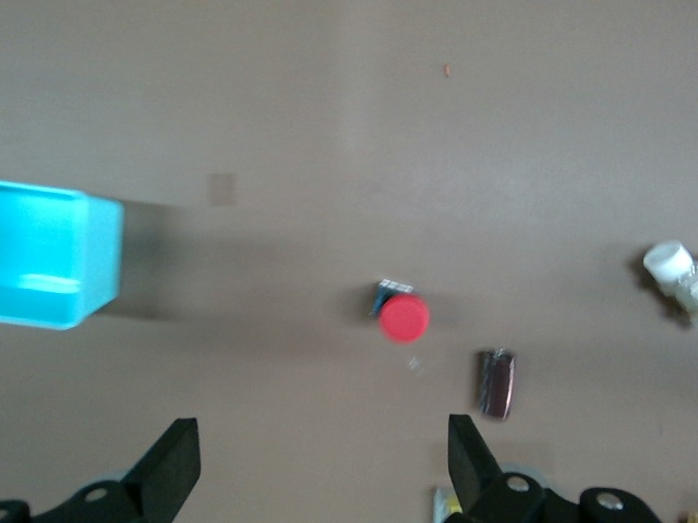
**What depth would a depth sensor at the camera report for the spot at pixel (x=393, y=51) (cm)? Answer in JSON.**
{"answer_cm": 37.7}

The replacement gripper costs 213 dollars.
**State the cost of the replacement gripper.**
213 dollars

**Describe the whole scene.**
A few small objects are spread out on a plain, greyish-beige surface, including a round red-topped item, a dark shiny cylinder and a white-capped item. A bright cyan container sits at the left edge. Black gripper fingers reach in from the bottom of the photo.

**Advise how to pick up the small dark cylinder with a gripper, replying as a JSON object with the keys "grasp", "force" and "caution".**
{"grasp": "close the jaws across its narrow sides, near the middle", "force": "gentle", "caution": "its surface looks shiny, so it may slip or roll"}

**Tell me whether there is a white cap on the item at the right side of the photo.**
Yes, the item at the right has a white cap.

